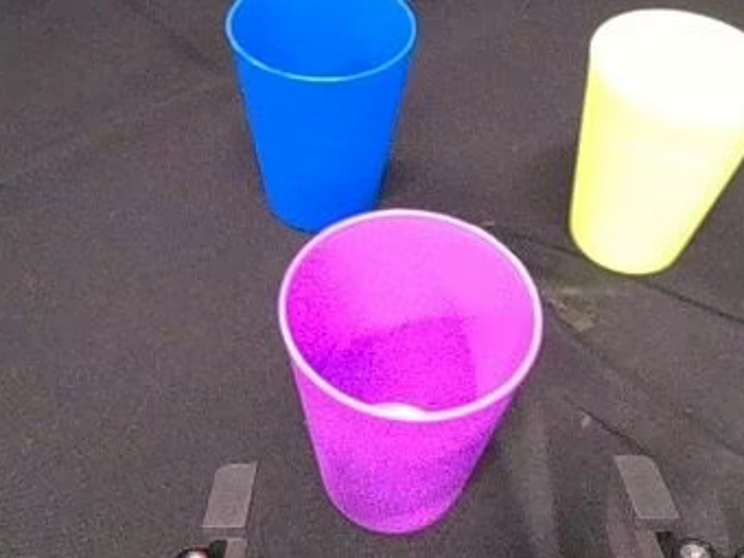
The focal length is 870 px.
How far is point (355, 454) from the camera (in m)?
0.21
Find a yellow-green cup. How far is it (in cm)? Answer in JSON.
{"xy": [686, 90], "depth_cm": 31.2}
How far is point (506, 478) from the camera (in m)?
0.27
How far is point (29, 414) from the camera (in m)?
0.27
